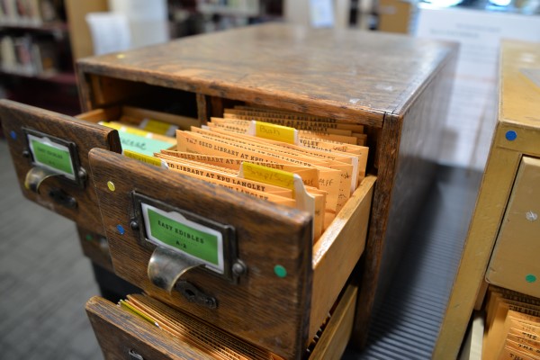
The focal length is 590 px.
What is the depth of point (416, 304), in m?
0.623
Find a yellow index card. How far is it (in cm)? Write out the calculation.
Pixel: (268, 175)
Edge pixels: (241, 168), (293, 182)
Size in pixels = √((293 - 241)² + (182 - 168)²) = 54 px
True size ≈ 4.0 cm
Distance = focal length · true size / size in pixels = 590 · 4.0 / 54 = 43.7 cm
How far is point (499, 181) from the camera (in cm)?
44.1
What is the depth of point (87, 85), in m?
0.632
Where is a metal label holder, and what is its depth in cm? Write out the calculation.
Pixel: (177, 258)
Edge pixels: (131, 225), (244, 273)
Size in pixels = √((244 - 131)² + (273 - 225)²) = 123 px
True size ≈ 9.0 cm
Distance = focal length · true size / size in pixels = 590 · 9.0 / 123 = 43.2 cm
